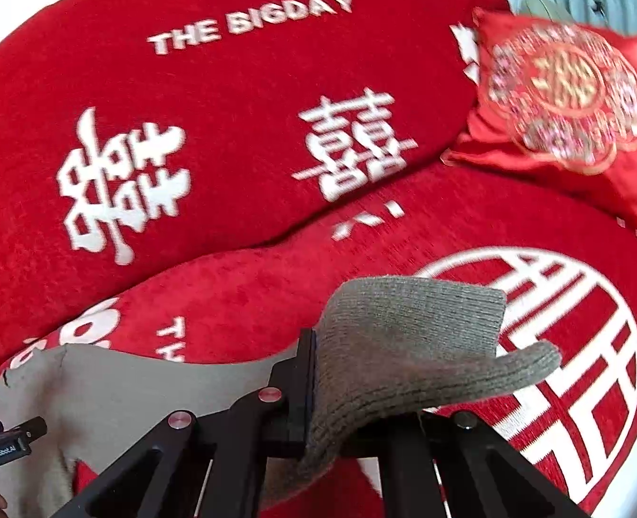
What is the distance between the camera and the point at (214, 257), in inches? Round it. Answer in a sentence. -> The point at (214, 257) sits about 16 inches away.
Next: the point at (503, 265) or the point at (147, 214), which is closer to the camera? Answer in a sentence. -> The nearer one is the point at (503, 265).
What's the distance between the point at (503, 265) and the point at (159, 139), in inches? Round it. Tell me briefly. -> Straight line: 17 inches.
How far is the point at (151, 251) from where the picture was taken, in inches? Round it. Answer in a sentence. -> The camera is 14 inches from the point at (151, 251).
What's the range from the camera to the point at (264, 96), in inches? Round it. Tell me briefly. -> Close to 14 inches.
